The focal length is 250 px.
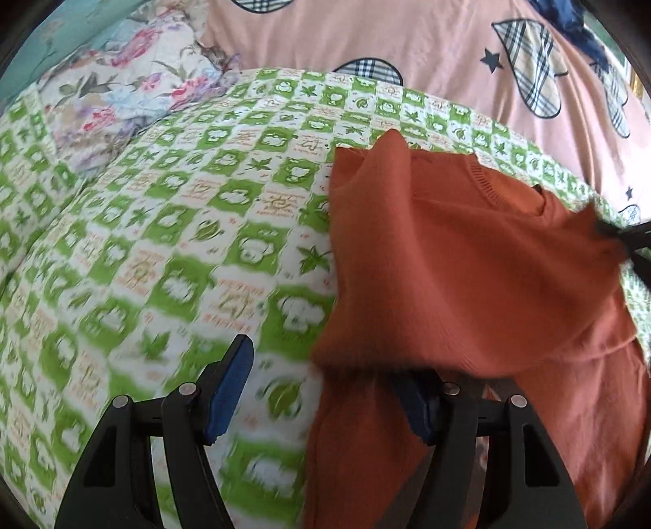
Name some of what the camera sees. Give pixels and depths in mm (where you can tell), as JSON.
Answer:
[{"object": "orange knit sweater", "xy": [468, 260]}, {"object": "floral pillow", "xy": [134, 85]}, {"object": "dark blue cloth", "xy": [577, 29]}, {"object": "green-and-white patterned sheet", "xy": [195, 228], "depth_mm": 178}]

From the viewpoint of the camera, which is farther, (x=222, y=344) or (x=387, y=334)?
(x=222, y=344)

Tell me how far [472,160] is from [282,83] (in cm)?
30.8

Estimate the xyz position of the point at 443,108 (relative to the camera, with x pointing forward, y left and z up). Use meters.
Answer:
(0.310, -0.204, 0.271)

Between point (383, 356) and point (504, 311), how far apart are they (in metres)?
0.09

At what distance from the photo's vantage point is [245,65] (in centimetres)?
33.7

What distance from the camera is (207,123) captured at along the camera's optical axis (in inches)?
10.81

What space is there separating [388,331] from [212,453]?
0.342ft

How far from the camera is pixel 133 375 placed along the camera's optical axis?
106mm

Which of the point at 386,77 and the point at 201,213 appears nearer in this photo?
the point at 201,213

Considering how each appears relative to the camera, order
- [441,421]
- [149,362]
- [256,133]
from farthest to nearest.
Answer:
1. [256,133]
2. [149,362]
3. [441,421]

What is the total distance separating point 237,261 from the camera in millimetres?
165

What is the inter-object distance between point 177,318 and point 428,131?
0.38m

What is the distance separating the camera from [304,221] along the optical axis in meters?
0.19

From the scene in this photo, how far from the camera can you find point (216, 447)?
9.5 cm

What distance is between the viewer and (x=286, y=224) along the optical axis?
18.8 cm

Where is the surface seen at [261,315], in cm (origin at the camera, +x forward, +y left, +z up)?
(14.4, 3.5, -2.6)

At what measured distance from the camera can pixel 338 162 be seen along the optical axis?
0.725 ft
